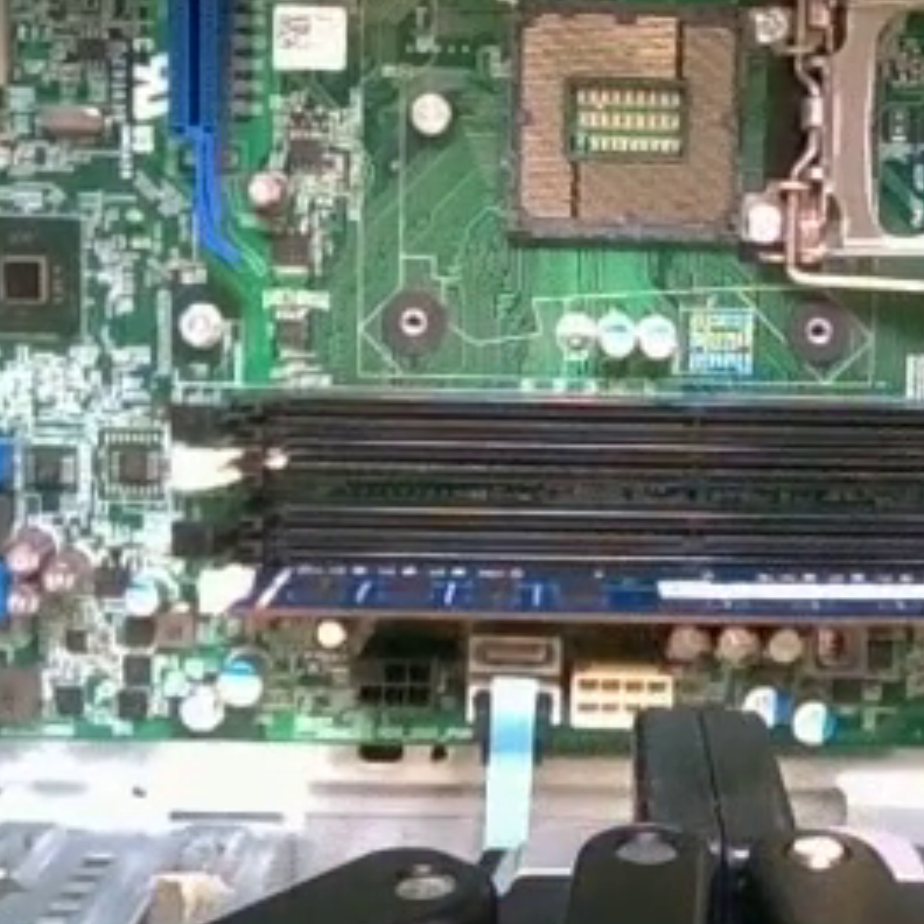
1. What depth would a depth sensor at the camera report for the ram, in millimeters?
249 millimetres.
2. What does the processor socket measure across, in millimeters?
41 millimetres.
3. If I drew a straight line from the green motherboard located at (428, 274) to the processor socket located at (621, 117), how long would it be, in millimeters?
45 millimetres.
